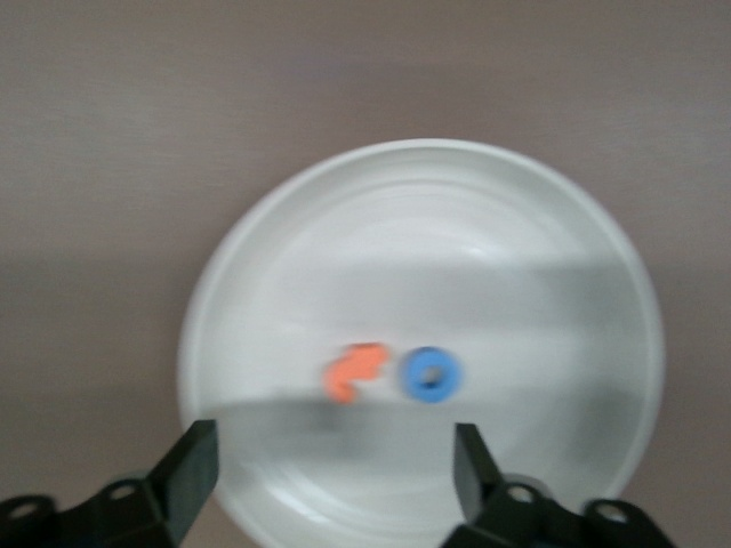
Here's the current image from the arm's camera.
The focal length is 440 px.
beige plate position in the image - [514, 227]
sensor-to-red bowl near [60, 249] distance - Not in view.
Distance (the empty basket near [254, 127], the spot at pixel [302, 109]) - Empty basket not visible.
